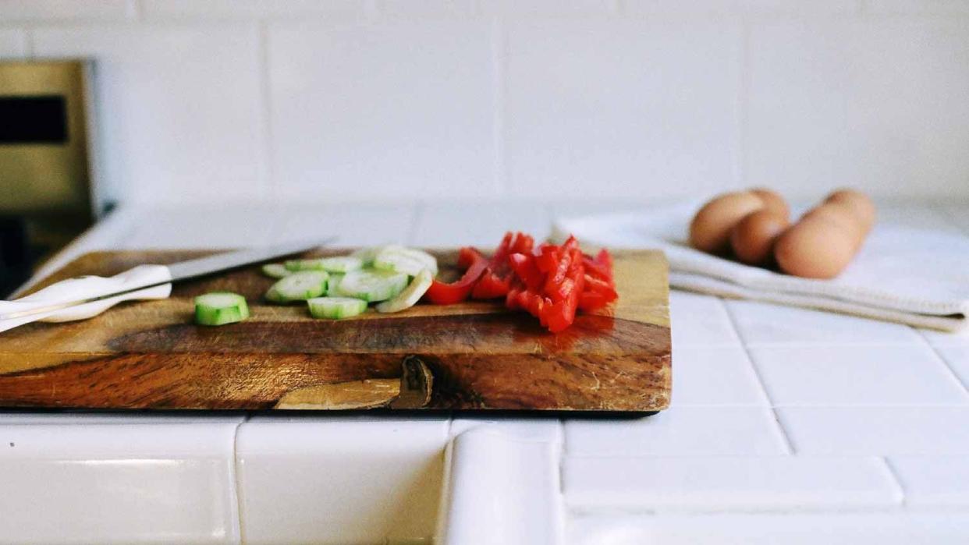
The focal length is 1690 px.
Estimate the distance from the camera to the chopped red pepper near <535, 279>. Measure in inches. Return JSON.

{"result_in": 35.2}

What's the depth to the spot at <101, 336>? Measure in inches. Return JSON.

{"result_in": 34.2}

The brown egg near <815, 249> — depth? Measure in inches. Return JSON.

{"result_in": 39.2}

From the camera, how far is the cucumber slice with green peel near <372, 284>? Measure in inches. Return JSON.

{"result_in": 36.3}

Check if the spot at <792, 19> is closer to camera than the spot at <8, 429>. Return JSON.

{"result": false}

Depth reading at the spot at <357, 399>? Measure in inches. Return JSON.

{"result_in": 33.3}

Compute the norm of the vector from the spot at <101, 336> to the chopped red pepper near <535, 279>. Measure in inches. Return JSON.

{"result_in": 9.0}

